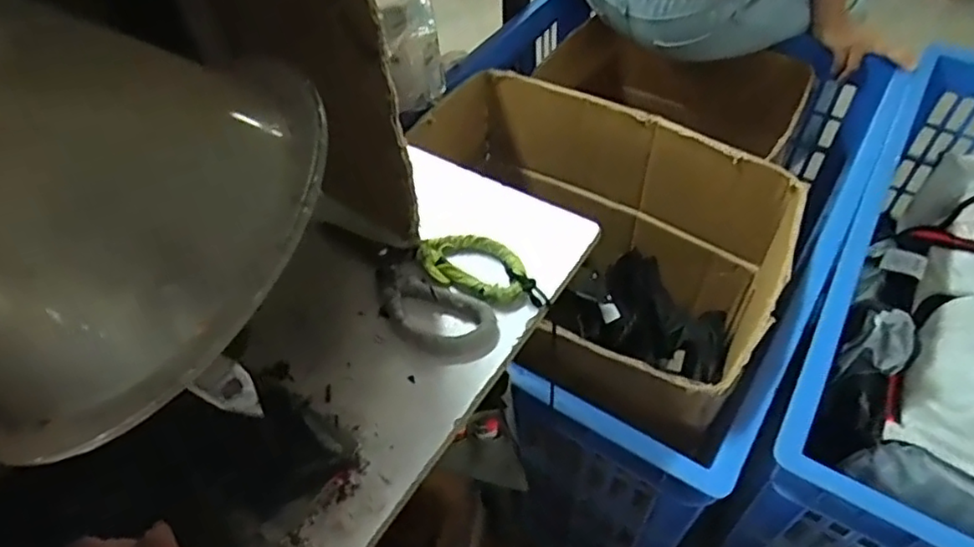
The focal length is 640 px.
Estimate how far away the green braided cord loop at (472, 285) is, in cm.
51.0
